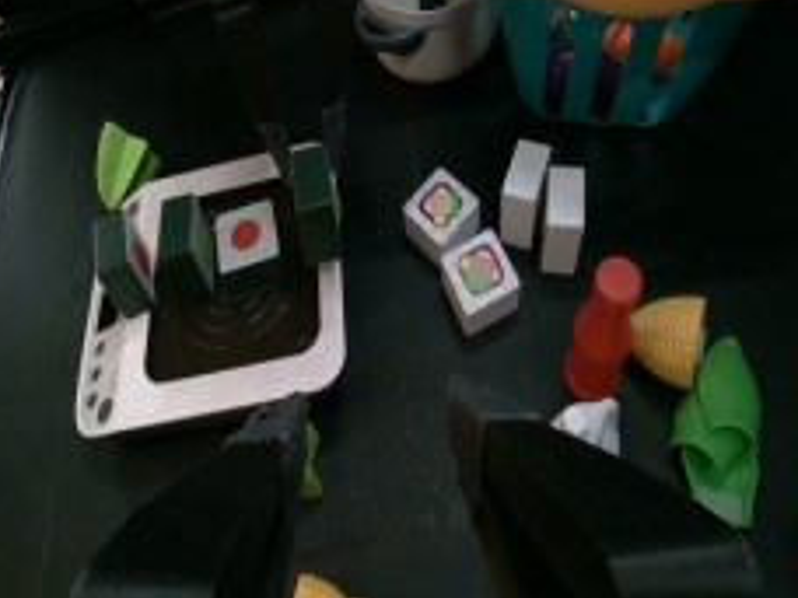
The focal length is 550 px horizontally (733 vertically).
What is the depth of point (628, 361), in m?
0.324
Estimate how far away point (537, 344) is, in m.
0.341
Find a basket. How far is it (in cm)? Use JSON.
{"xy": [617, 12], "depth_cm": 29.2}
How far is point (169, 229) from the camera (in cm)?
35.9
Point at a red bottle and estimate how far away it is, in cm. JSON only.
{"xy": [600, 347], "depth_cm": 28.6}
